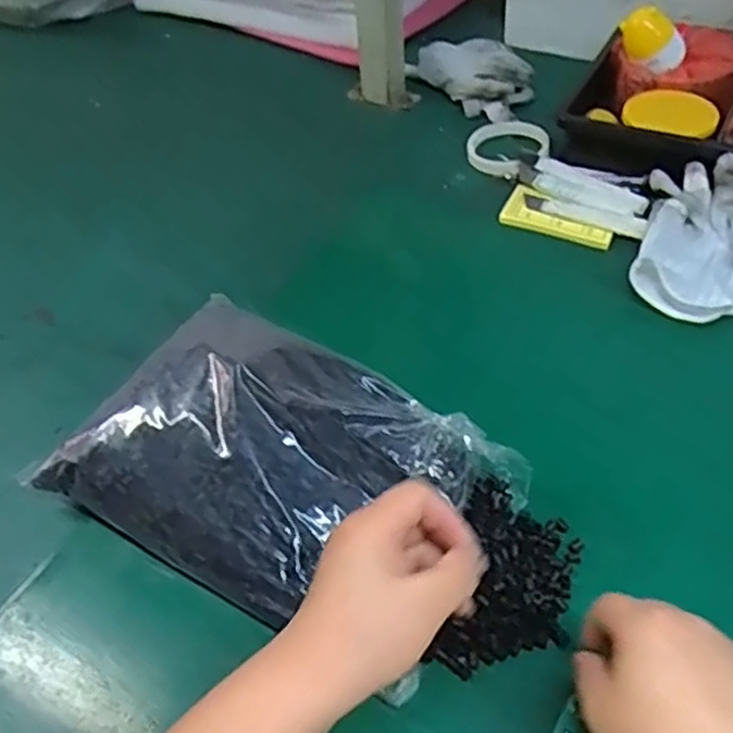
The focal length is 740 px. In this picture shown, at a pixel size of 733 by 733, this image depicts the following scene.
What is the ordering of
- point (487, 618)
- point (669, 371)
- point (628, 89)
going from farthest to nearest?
point (628, 89)
point (669, 371)
point (487, 618)

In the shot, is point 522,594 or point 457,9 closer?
point 522,594

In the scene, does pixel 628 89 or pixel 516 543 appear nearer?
pixel 516 543

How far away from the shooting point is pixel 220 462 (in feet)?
1.580

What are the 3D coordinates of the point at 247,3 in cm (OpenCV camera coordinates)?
(-17.5, -53.4, 108.5)

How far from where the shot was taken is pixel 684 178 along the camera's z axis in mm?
712

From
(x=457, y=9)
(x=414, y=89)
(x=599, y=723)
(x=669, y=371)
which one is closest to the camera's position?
(x=599, y=723)

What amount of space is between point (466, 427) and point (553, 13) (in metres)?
0.749

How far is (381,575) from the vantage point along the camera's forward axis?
0.336m

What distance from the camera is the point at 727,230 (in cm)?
67.3

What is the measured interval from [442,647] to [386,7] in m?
0.702

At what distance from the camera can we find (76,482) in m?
0.509

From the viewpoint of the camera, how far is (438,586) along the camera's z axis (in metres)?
0.341

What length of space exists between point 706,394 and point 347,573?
40.7 centimetres

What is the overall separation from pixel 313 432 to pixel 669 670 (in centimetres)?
25.9

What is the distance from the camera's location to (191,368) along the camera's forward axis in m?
0.520

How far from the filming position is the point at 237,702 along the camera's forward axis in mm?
320

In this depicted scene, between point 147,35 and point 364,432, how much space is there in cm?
97.0

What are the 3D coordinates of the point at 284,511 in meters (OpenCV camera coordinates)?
(-0.052, 0.093, 0.470)

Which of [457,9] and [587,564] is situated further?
[457,9]

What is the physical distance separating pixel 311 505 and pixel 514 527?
13.6cm

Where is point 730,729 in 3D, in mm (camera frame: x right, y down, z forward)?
(145, 145, 294)

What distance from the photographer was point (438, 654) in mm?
435
